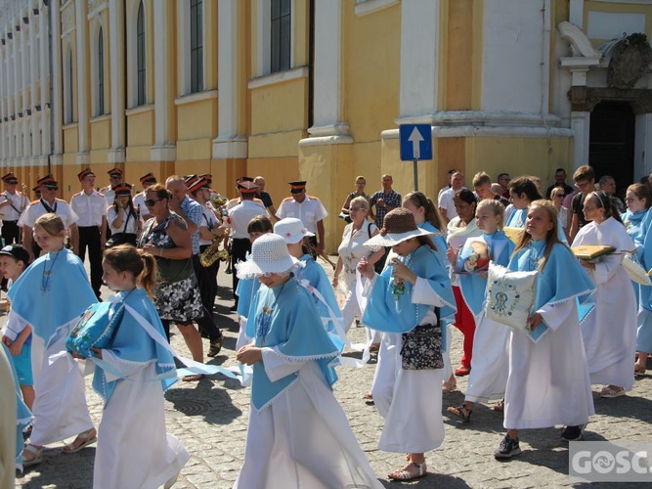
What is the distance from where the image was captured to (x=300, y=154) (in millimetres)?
19552

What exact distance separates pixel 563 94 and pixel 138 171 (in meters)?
19.2

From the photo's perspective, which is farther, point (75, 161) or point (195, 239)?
point (75, 161)

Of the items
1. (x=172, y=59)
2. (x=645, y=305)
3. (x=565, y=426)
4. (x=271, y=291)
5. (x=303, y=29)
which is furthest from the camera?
(x=172, y=59)

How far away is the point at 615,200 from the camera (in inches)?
336

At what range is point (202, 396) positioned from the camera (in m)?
7.78

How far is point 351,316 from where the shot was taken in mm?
10021

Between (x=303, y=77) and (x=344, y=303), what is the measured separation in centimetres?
1079

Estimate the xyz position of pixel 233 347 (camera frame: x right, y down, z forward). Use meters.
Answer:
(-1.05, 1.16, 9.84)

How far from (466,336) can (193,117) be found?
63.4 ft

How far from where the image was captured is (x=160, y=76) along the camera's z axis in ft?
93.0

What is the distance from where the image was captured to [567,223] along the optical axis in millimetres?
12502

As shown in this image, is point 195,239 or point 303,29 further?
point 303,29

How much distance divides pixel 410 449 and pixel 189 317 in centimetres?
329

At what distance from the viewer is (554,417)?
6084 millimetres

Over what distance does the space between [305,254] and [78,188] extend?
114 feet

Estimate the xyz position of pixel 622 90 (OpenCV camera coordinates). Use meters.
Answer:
(5.30, -2.75, 15.53)

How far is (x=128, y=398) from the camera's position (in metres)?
5.19

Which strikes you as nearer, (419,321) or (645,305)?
(419,321)

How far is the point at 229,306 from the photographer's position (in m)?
12.9

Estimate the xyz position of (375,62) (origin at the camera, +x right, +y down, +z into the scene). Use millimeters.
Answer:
(996, -3641, 17383)

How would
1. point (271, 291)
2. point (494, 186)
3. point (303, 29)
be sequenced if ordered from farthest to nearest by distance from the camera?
point (303, 29) > point (494, 186) > point (271, 291)

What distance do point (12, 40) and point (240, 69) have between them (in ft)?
123
